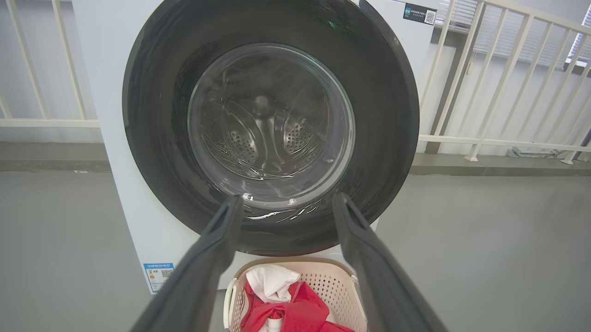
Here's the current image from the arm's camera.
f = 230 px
Prompt: Estimate the distance between the camera and the point at (396,98). Give it in inches.
Response: about 14.4 inches

Prompt: Report the depth value at the perforated steel drum near (270,133). Give it in inches.
Response: about 19.3 inches

Prompt: Let me check the distance from the point at (272,29) to the perforated steel drum near (270,133). Give it in inches.
Response: about 7.7 inches

Prompt: What's the camera depth reading for the point at (176,26), in inches?
Response: about 12.9 inches

